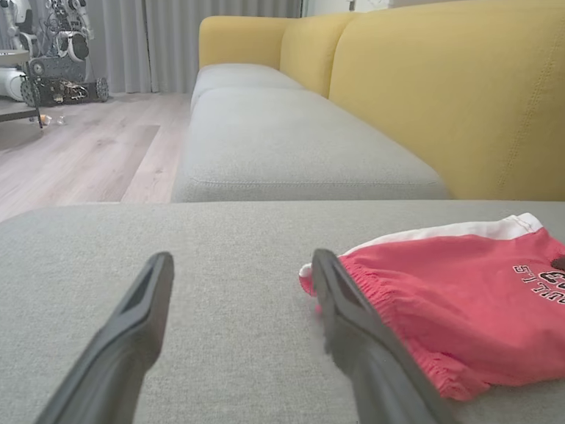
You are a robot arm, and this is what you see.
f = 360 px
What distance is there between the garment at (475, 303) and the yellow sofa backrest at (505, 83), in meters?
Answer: roughly 0.573 meters
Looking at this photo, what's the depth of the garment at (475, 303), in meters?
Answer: Roughly 0.287 meters.
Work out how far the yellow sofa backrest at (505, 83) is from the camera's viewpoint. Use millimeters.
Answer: Around 702 millimeters.
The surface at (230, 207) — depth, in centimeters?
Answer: It's roughly 49.1 centimeters from the lens.
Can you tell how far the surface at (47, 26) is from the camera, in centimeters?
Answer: 286.2 centimeters, roughly.
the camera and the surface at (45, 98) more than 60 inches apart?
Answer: yes
